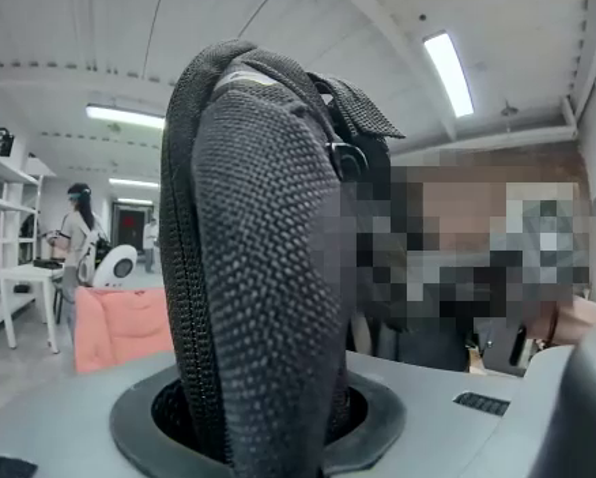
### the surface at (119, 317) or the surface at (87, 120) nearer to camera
Closer: the surface at (119, 317)

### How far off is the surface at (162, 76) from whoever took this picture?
Approximately 1.62 m.

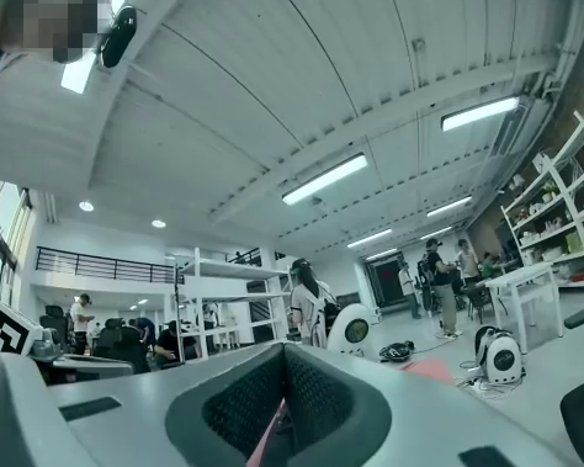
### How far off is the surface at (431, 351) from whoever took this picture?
Approximately 2.07 m.

